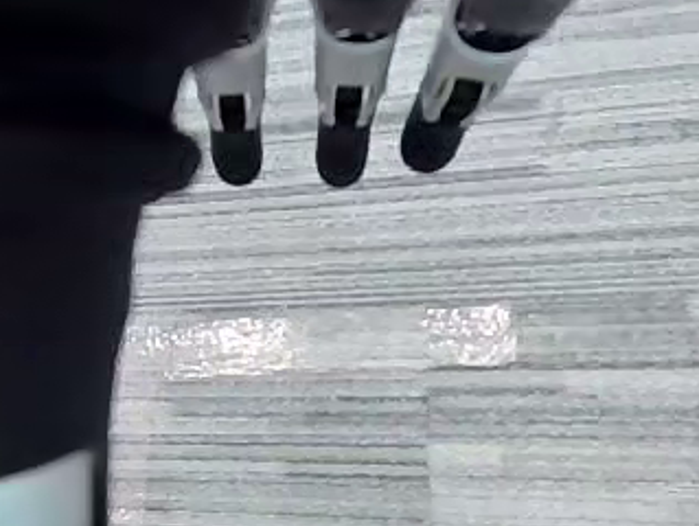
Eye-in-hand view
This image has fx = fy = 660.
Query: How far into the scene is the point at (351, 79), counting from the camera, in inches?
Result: It's 7 inches away.
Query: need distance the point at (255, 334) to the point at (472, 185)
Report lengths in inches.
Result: Around 10 inches, point to point.
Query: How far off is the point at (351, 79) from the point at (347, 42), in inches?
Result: Around 1 inch, point to point.
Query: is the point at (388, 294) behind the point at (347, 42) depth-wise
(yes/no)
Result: Yes
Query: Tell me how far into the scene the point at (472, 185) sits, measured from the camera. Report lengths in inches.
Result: It's 27 inches away.
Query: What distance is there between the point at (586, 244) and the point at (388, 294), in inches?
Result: About 7 inches.
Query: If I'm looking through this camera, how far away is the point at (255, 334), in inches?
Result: Roughly 25 inches from the viewpoint.
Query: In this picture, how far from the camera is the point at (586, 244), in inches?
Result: Maybe 25 inches.
